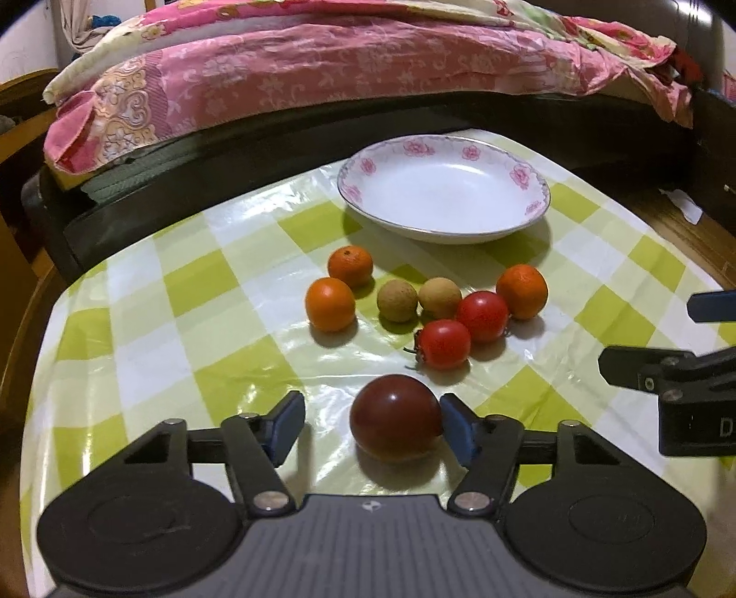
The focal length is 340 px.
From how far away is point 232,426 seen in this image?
0.310 feet

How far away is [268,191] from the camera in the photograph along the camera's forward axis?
317mm

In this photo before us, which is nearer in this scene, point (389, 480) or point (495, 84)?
point (389, 480)

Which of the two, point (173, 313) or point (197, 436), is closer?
point (197, 436)

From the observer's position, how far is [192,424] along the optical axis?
167 millimetres

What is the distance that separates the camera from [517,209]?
270 millimetres

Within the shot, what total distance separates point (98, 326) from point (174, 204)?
0.501 feet

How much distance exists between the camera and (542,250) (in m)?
0.25

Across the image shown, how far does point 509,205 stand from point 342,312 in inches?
7.45

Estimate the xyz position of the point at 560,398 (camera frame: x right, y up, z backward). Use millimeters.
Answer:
(109, -45, -169)

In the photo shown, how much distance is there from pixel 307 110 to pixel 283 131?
0.120 feet

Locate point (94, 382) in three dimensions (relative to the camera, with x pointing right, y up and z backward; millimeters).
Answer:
(-190, -45, -177)

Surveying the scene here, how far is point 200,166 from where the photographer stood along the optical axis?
29.2cm

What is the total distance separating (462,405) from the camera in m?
0.13

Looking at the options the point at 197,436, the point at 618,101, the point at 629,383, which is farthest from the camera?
the point at 618,101

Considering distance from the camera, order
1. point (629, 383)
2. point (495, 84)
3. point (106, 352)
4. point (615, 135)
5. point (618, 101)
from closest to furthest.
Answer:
1. point (629, 383)
2. point (106, 352)
3. point (495, 84)
4. point (618, 101)
5. point (615, 135)

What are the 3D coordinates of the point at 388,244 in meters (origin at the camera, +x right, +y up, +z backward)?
(0.015, 0.058, -0.266)

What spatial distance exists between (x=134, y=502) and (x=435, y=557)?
0.06m

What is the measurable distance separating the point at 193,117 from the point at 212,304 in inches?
8.02

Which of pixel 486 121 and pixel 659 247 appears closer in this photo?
pixel 659 247

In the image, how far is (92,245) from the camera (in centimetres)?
26.8

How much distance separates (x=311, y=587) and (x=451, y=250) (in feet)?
0.81

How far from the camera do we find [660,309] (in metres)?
0.20
